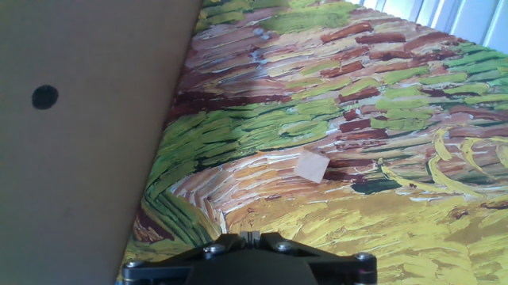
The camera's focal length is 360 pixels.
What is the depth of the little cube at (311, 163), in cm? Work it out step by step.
Real size ≈ 3.3 cm
Edge pixels: (298, 158), (326, 169)
Apparent size = √((326 - 298)² + (169 - 158)²) = 30 px
Depth = focal length · real size / apparent size = 360 · 3.3 / 30 = 39.6 cm
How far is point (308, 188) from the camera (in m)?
0.42
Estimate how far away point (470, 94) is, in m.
0.40
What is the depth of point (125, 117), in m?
0.38
